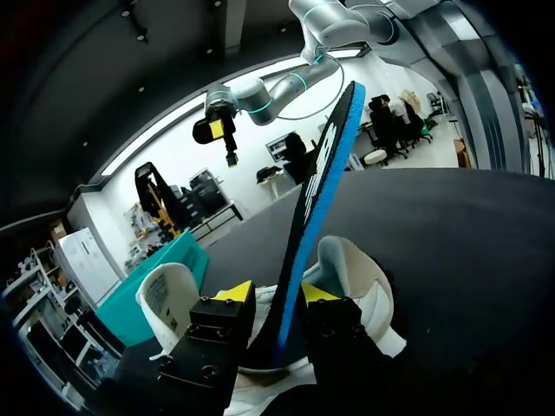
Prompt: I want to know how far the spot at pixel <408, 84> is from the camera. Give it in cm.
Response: 307.6 cm

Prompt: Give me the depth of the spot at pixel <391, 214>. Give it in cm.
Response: 29.5 cm

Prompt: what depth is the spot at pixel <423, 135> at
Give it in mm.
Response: 2610 mm

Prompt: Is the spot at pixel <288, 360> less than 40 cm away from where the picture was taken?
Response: yes

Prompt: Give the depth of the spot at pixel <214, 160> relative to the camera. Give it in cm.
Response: 288.6 cm

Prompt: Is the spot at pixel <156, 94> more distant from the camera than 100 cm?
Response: yes

